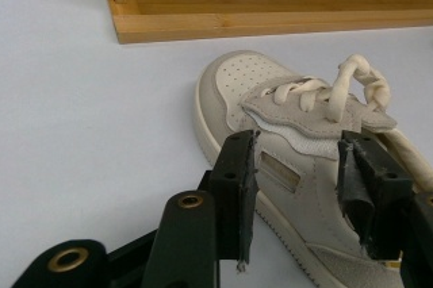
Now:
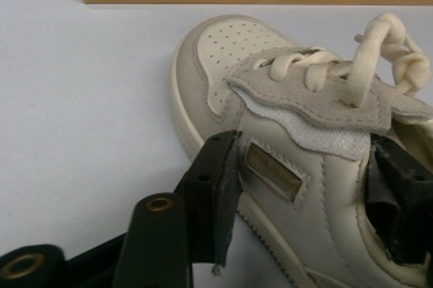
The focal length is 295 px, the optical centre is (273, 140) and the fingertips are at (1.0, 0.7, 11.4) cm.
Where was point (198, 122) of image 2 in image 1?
[219, 137]
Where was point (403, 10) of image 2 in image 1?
[388, 32]
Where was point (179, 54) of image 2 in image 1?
[200, 84]
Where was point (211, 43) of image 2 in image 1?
[226, 76]
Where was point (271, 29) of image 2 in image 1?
[272, 60]
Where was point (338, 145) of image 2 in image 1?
[324, 150]
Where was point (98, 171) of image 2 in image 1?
[141, 177]
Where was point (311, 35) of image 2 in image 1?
[307, 60]
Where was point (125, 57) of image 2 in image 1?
[155, 86]
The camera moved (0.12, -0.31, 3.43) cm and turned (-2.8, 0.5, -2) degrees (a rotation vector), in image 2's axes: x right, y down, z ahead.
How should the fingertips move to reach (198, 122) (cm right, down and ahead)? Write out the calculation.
Match in image 1: (219, 137)
Lens distortion: small
Corrected for the turn = (219, 137) rotated by (2.8, -0.5, 2) degrees = (217, 121)
Shift in x = 217 - 198 = 19 px
Pixels from centre = 217 - 273 = -56 px
Depth = (focal length × move right - pixels from centre × move ahead) / shift = (295 × 0.12 - (-56) × 3.43) / 19 = (35.4 - (-192.08)) / 19 = 227.48 / 19 = 12.0 cm
Right of the camera = (x - centre x) × depth / focal length = (198 - 273) × 12.0 / 295 = -3.1 cm
Down from the camera = (y - centre y) × depth / focal length = (122 - 140) × 12.0 / 295 = -0.7 cm
Offset = (right, down, depth) - fingertips = (-3.1, -0.7, 12.0) - (1.0, 0.7, 11.4) = (-4.1, -1.4, 0.6) cm
Would the fingertips close on that exact spot? maybe
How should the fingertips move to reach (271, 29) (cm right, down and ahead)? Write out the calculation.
Match in image 1: (272, 60)
Lens distortion: small, but the shift is too small to rely on once the turn is undone
Depth ≈ 14.5 cm
Right of the camera = (x - centre x) × depth / focal length = (271 - 273) × 14.5 / 295 = -0.1 cm
Down from the camera = (y - centre y) × depth / focal length = (29 - 140) × 14.5 / 295 = -5.5 cm
Offset = (right, down, depth) - fingertips = (-0.1, -5.5, 14.5) - (1.0, 0.7, 11.4) = (-1.1, -6.2, 3.1) cm
Would the fingertips close on that exact spot? no
